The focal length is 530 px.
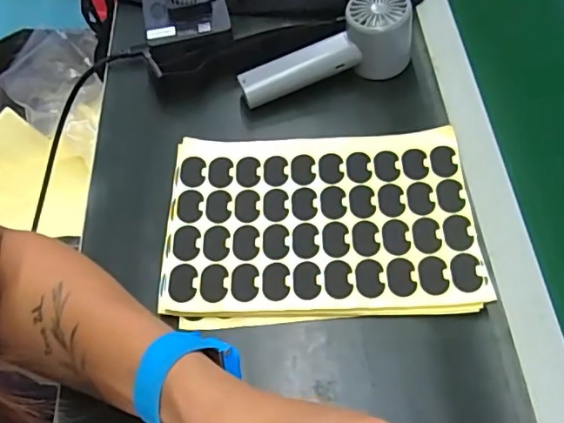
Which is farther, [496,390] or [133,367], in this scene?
[496,390]

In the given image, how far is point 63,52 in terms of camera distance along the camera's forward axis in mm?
797

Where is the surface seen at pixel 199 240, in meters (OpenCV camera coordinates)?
(-0.061, 0.022, 0.396)

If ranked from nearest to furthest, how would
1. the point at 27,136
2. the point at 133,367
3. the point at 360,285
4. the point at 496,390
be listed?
the point at 133,367, the point at 496,390, the point at 360,285, the point at 27,136

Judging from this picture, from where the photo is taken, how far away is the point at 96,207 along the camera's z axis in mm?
444

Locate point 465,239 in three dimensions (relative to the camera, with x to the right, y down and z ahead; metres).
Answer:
(0.130, 0.020, 0.375)

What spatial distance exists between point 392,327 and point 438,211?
0.094 metres

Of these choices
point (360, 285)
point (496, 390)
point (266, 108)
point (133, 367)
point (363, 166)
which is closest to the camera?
point (133, 367)

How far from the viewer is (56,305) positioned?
0.949 ft

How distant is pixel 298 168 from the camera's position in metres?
0.427

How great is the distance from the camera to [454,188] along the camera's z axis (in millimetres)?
403

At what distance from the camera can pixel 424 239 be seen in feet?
1.252

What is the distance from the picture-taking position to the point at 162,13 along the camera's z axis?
0.508 meters

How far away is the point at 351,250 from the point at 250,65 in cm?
20.7

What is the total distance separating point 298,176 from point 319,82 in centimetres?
10.5

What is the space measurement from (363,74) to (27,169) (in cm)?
67.7

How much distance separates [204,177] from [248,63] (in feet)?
0.424

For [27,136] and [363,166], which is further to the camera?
[27,136]

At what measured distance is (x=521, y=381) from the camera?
0.332 metres

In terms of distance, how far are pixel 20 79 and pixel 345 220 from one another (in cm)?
64.9

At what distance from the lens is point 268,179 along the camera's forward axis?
1.389 ft

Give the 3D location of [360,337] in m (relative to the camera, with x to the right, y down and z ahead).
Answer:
(0.054, 0.086, 0.361)

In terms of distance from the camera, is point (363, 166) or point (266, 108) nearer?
point (363, 166)
